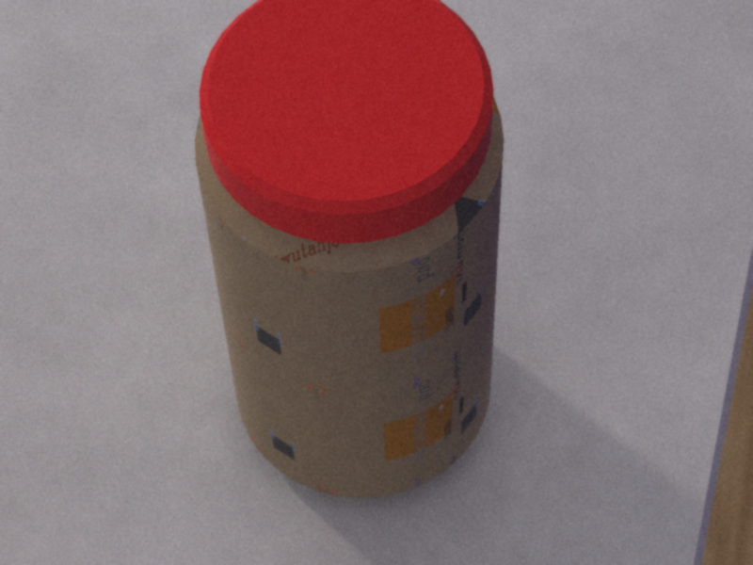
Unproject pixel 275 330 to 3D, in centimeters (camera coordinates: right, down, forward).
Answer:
(-2.2, 1.1, 46.3)

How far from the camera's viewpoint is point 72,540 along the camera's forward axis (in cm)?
53.0

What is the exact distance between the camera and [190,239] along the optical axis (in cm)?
57.5

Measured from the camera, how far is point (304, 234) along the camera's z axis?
42.7 cm

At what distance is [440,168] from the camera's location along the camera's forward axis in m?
0.421

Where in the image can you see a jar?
(354, 234)

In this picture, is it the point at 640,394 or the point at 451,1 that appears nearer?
the point at 640,394

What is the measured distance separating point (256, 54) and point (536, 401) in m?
0.151

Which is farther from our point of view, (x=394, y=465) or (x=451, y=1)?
(x=451, y=1)

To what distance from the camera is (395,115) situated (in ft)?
1.403

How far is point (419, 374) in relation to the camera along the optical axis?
0.478m

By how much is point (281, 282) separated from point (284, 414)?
6.5 centimetres

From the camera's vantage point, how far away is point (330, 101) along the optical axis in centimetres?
43.0

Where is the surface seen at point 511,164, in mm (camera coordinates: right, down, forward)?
(38, -33, 585)

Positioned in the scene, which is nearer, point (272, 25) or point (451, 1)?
point (272, 25)

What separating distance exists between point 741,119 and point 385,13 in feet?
0.596

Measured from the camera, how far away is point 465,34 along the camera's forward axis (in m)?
0.438
